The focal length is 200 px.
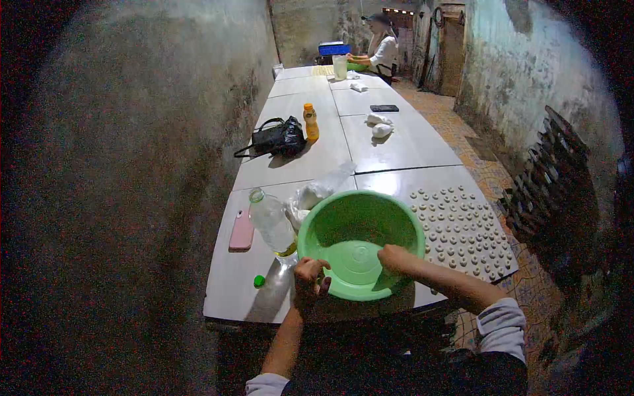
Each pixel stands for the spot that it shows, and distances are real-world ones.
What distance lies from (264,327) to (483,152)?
2.991 m

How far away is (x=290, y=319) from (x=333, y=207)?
0.295 m

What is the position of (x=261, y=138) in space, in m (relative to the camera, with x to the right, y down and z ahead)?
(-0.283, -0.313, 0.906)

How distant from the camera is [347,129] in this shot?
933 mm

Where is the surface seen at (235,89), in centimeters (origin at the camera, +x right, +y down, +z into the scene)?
(-78.8, -106.1, 153.3)

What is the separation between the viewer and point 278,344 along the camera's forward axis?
1.242ft

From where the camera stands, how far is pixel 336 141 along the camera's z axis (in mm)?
872

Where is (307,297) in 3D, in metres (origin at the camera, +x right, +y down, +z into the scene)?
(-0.027, 0.189, 0.380)

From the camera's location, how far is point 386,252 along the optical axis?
1.352ft

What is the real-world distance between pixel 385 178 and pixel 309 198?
293 millimetres

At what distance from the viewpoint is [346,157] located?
30.97 inches

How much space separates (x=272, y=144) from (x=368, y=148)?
0.415m

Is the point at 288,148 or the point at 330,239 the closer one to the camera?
the point at 330,239

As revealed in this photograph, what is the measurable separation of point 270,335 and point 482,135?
3.265 metres

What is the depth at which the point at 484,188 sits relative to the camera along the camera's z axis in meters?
1.726

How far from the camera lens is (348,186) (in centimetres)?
68.3

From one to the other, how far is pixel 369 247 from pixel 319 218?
0.556ft

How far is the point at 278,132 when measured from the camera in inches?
34.20

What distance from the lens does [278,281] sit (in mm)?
515
